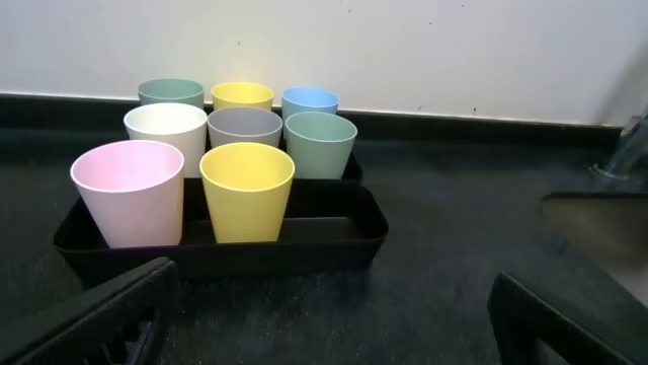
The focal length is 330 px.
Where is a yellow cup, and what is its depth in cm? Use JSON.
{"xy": [245, 191], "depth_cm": 22.6}
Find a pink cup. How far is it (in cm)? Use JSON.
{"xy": [133, 193], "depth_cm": 22.0}
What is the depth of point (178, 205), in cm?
26.4
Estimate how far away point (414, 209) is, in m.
0.389
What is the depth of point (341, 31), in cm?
43.5
